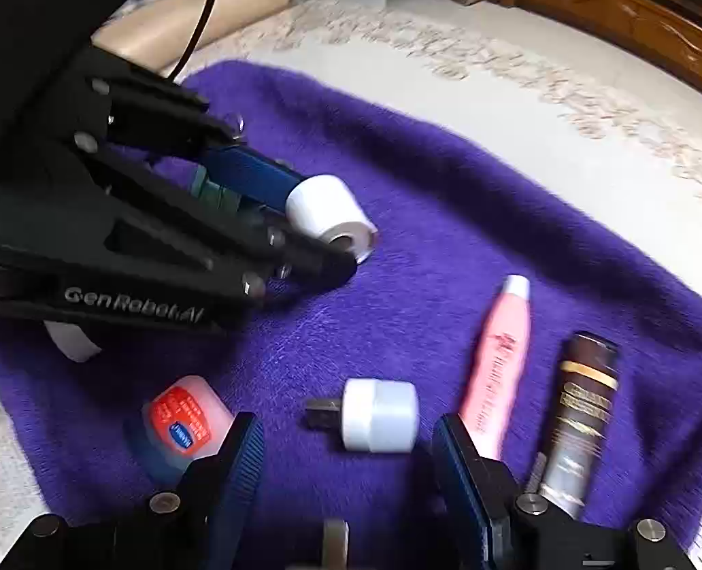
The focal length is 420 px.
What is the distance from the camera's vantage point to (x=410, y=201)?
0.19 metres

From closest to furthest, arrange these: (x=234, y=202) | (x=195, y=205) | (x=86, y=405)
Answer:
1. (x=195, y=205)
2. (x=86, y=405)
3. (x=234, y=202)

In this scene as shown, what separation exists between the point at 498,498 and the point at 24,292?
0.339 ft

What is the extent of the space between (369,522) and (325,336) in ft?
0.23

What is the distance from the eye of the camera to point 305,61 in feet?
1.00

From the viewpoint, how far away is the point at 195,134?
14.6 cm

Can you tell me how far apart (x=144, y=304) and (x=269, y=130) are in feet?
0.57

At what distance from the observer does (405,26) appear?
0.35 m

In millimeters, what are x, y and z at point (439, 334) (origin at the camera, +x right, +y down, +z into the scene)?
(33, 18, 154)

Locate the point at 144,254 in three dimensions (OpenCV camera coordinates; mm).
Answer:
(-46, -7, 86)

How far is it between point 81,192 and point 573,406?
156mm

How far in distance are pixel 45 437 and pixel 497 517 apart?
14.0 cm

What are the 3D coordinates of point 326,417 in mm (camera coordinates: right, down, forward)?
(-8, 43, 133)

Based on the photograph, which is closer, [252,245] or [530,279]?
[252,245]

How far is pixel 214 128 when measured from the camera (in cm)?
14.9

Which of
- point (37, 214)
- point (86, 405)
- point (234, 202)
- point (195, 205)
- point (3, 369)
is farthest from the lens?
point (234, 202)

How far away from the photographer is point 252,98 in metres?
0.23

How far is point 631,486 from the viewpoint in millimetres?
113

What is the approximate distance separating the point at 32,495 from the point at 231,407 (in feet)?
0.35

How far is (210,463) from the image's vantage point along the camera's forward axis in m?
0.09

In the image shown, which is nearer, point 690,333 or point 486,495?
point 486,495

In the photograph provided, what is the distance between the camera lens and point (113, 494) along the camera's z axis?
0.12 meters

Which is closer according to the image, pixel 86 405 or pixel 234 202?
pixel 86 405
